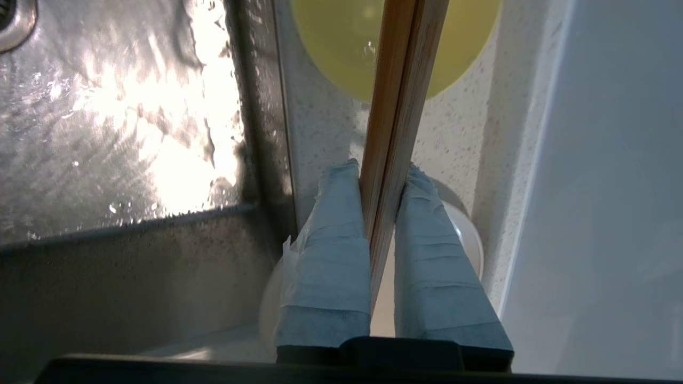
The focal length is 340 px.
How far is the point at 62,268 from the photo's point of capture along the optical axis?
38.9cm

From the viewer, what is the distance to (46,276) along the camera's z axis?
0.379 meters

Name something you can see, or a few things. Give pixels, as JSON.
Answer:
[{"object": "plate", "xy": [470, 240]}, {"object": "table", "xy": [326, 128]}, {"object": "chopsticks", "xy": [397, 106]}, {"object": "bowl", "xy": [341, 42]}]

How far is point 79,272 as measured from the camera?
1.262ft

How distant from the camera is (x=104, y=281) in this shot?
1.233 feet
